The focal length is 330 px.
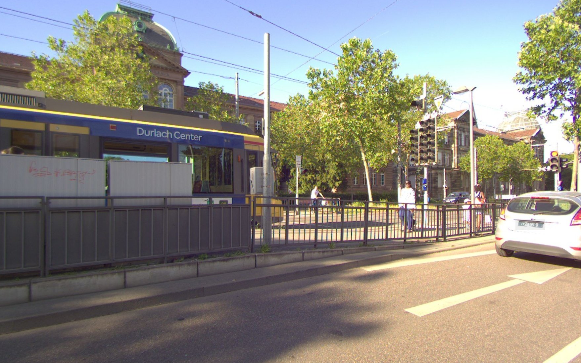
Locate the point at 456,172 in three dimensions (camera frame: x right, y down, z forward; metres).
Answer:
(35.83, -1.90, 71.63)

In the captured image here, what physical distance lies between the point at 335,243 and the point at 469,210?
18.6 feet

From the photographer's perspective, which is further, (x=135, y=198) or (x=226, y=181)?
(x=226, y=181)

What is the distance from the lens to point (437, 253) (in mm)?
7314

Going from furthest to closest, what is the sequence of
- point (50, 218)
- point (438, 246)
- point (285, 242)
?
point (438, 246) → point (285, 242) → point (50, 218)

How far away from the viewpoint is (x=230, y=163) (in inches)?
370

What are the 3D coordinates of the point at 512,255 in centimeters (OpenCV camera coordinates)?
(486, 156, 723)

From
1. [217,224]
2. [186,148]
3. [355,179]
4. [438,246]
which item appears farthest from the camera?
[355,179]

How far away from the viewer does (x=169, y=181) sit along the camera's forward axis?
15.9 ft

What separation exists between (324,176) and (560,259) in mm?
42122

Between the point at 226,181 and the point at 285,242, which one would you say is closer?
the point at 285,242

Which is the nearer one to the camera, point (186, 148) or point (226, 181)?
point (226, 181)

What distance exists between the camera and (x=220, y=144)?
9216mm

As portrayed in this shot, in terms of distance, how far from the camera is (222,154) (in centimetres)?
946

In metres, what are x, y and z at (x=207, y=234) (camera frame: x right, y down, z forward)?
(-1.31, 0.79, 5.06)

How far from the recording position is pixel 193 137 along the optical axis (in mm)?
8736

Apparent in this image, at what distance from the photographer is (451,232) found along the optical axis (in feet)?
30.6

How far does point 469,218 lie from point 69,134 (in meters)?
11.0

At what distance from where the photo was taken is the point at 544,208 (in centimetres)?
754

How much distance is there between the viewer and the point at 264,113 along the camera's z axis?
20.0ft

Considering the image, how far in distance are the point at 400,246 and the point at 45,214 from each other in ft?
22.1

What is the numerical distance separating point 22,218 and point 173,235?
1.79 meters

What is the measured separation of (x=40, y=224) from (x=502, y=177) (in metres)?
89.2
